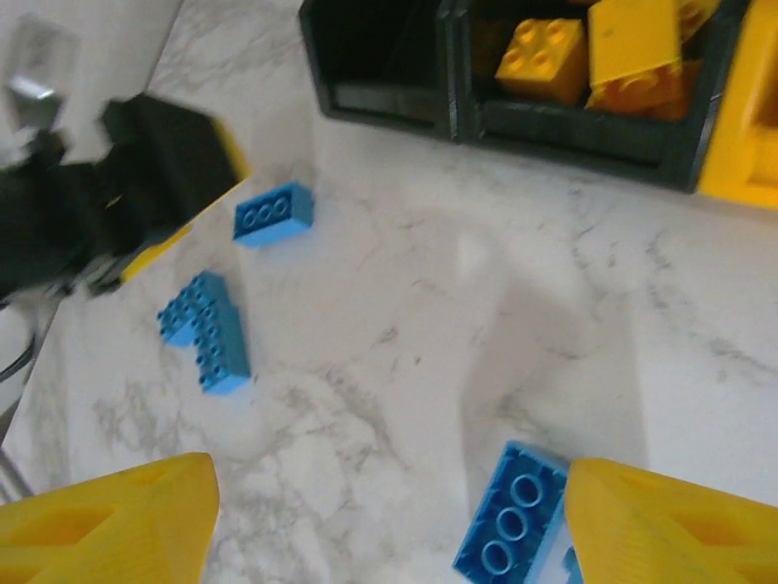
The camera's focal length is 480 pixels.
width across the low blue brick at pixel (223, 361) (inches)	1.4
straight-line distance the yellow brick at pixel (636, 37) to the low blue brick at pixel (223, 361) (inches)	12.1
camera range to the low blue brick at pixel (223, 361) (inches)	13.5
